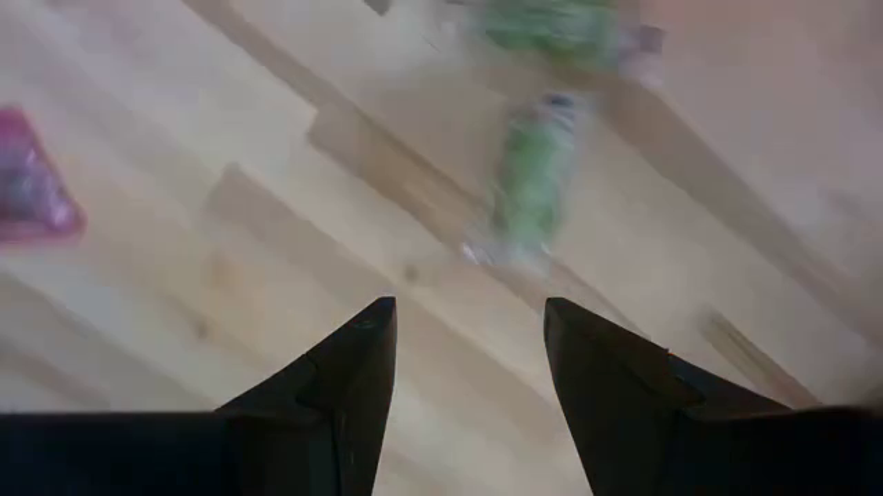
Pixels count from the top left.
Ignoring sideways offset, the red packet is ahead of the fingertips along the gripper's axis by 11.2 cm.
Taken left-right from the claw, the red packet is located 20.4 cm to the left.
